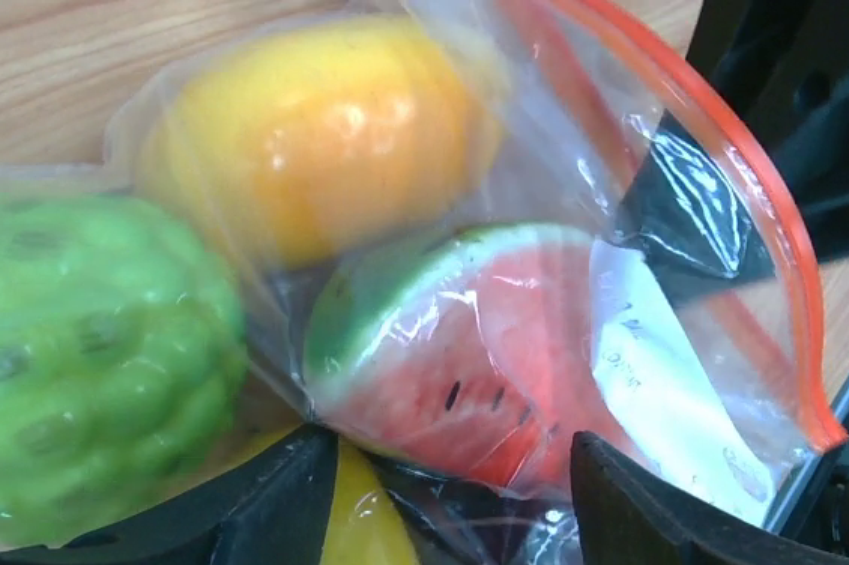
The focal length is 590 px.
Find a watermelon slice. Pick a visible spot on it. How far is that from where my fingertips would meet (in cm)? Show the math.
Where the fingertips would meet: at (451, 439), depth: about 14.9 cm
Watermelon slice: at (447, 346), depth: about 13.0 cm
Forward = object depth - fingertip depth = 13.0 - 14.9 = -1.9 cm
Right of the fingertips: about -0.1 cm
Down from the fingertips: about -2.3 cm
Total distance = sqrt(forward^2 + right^2 + down^2) = sqrt((-1.9)^2 + (-0.1)^2 + (-2.3)^2) = 3.0 cm
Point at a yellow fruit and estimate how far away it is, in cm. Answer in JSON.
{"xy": [319, 104], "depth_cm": 14.5}
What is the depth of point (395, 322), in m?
0.121
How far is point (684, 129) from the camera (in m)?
0.149
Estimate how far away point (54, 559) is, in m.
0.058
